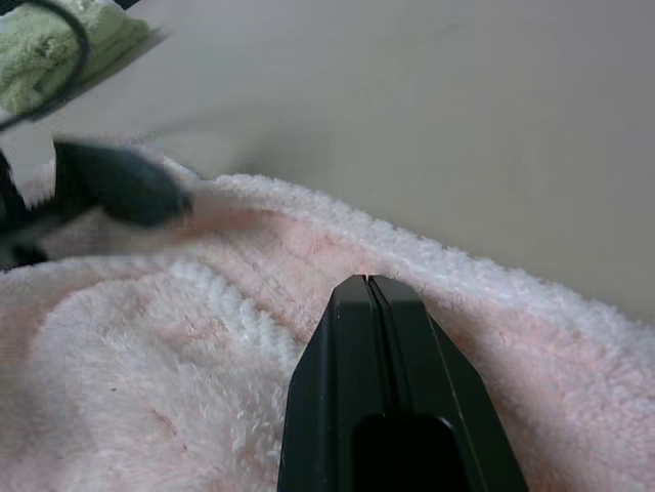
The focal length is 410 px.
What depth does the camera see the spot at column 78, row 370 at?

Roughly 10.5cm

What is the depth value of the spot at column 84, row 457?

Roughly 9.2cm

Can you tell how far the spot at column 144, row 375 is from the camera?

Roughly 9.6cm

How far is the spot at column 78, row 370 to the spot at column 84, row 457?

Roughly 2.3cm

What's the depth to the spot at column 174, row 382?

Roughly 9.2cm

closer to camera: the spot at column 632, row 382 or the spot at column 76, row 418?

The spot at column 632, row 382

